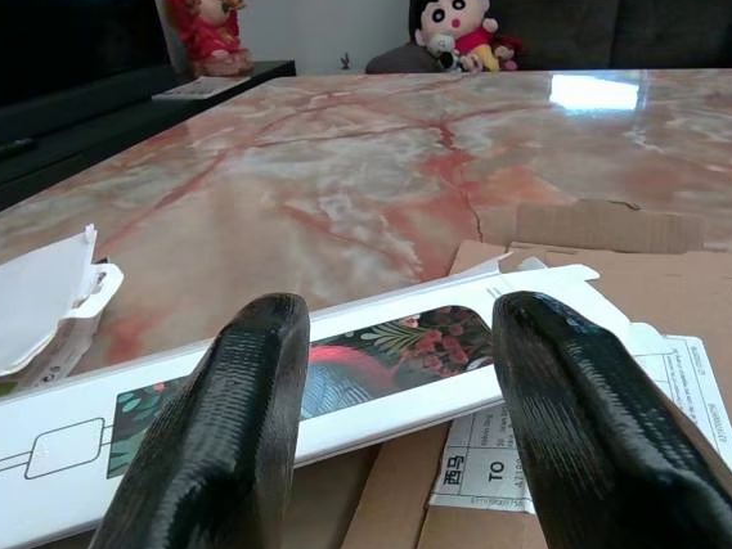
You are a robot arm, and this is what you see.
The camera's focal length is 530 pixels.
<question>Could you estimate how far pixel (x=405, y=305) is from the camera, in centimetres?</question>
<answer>Around 21.6 centimetres.</answer>
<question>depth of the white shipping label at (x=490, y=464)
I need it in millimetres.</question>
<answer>Around 184 millimetres.</answer>
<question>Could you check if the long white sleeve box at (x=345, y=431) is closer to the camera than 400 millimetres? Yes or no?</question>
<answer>Yes</answer>
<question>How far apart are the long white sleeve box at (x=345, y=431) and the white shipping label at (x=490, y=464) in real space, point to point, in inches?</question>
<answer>I'd say 2.2 inches.</answer>
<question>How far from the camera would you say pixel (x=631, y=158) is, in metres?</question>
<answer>That's 0.451 metres.</answer>
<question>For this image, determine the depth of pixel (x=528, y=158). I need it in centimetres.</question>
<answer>I'd estimate 46.8 centimetres.</answer>
